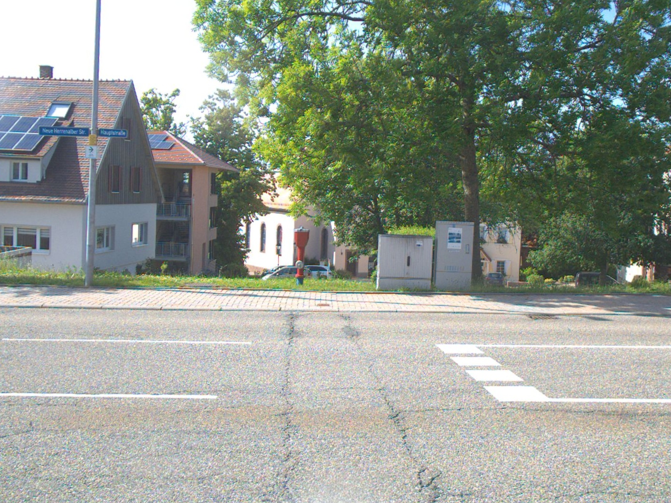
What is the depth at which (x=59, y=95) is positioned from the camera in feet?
140

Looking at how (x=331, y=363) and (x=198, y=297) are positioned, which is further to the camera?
(x=198, y=297)

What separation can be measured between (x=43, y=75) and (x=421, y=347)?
40090mm

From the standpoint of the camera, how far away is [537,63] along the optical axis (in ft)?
54.7

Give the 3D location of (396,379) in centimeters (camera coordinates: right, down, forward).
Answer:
(62, 123, 776)

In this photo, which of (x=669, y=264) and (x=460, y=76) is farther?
(x=669, y=264)

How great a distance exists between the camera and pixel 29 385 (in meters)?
7.29

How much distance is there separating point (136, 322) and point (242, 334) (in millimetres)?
1952

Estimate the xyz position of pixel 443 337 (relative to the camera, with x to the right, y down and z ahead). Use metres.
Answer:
(1.48, 1.12, 10.57)

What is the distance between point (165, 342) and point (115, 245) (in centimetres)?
3438

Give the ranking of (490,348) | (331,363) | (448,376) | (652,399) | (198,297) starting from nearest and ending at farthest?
(652,399), (448,376), (331,363), (490,348), (198,297)

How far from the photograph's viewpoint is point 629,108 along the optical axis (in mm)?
15920

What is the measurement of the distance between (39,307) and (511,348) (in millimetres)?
8008

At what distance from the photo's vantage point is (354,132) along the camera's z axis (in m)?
17.0

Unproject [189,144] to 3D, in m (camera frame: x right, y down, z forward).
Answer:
(-13.82, -9.68, 73.54)

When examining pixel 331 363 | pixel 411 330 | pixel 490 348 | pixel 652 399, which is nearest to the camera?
pixel 652 399

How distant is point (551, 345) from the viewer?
9978 millimetres

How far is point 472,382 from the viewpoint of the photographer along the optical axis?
7.70 m

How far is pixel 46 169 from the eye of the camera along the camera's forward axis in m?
39.5

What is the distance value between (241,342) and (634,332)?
574cm

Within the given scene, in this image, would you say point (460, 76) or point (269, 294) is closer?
point (269, 294)

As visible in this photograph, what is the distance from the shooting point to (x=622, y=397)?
715 centimetres

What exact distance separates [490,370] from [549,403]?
57.2 inches
